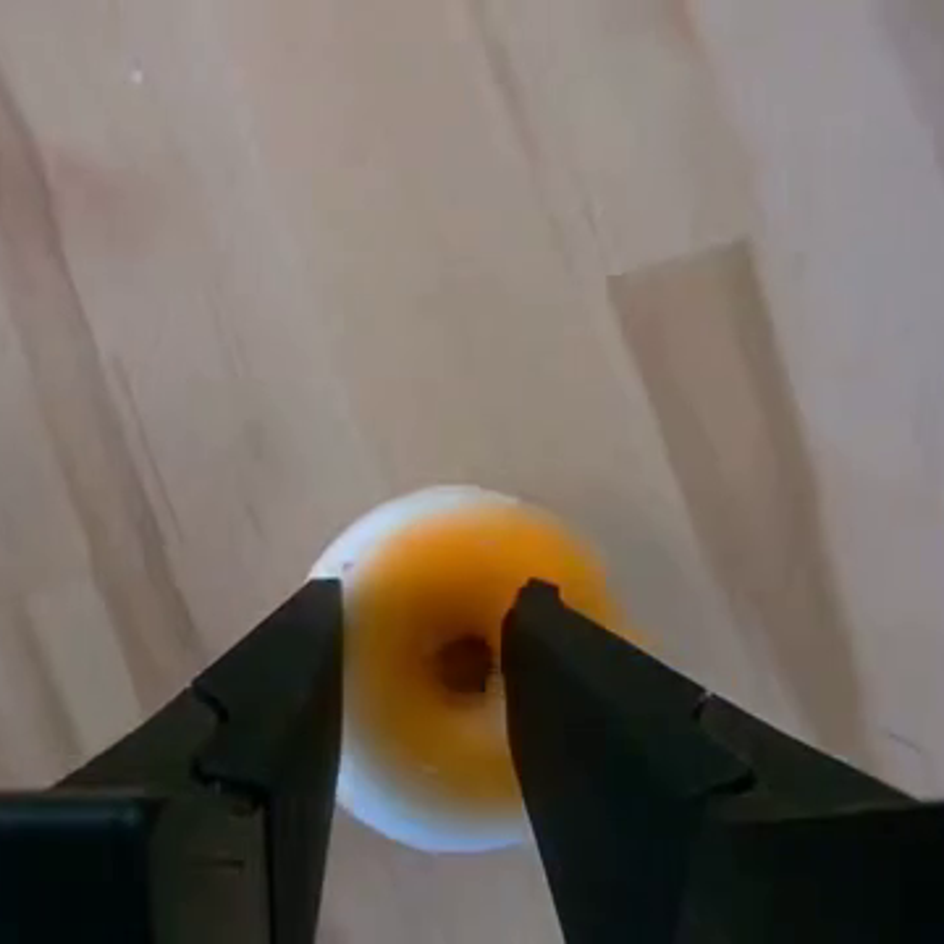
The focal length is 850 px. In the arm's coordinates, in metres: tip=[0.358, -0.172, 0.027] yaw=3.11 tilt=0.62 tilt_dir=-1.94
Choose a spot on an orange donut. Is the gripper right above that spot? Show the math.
Orange donut: pixel (452, 667)
Spot straight below the gripper: (439, 627)
Error right in the image ≈ 0.001 m
Error up in the image ≈ -0.005 m
Image right, in the arm's axes = (cos(yaw), sin(yaw)) = (cos(3.11), sin(3.11)) = (-1.000, 0.032)
Image up, in the arm's axes = (-sin(yaw), cos(yaw)) = (-0.032, -1.000)
Move = error right × image right + error up × image up = 0.001 × (-1.000, 0.032) + (-0.005) × (-0.032, -1.000) = (-0.001, 0.005) m
New position = tip + move = (0.358, -0.172) + (-0.001, 0.005) = (0.357, -0.167) m
Distance to move = √((-0.001)² + 0.005²) = 0.005 m
Lined up (within 0.02 m)? 0.005 < 0.02, so yes
